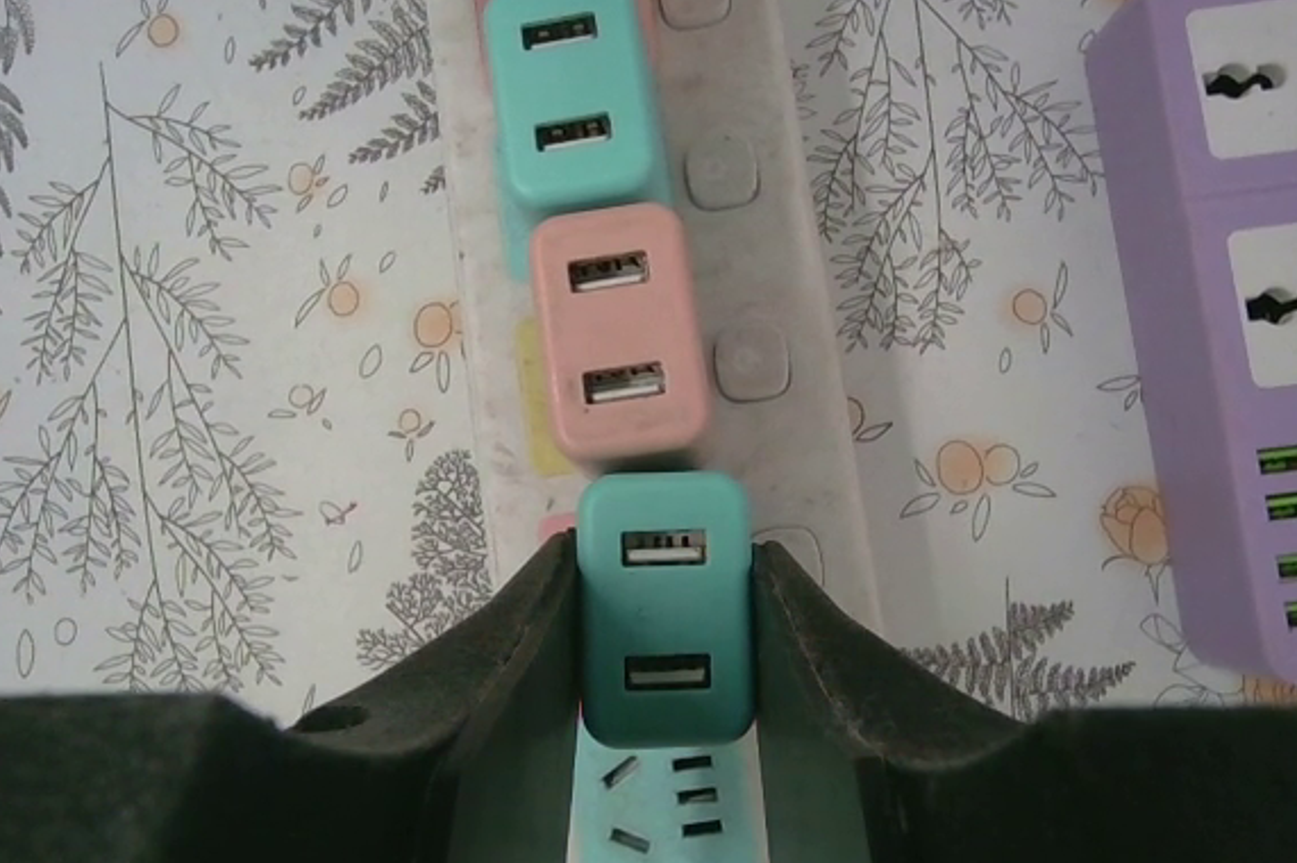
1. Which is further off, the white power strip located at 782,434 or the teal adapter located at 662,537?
white power strip
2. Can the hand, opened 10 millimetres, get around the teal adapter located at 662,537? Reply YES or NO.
NO
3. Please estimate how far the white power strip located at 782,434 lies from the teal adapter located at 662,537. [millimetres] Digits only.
61
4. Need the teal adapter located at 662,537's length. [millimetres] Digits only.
38
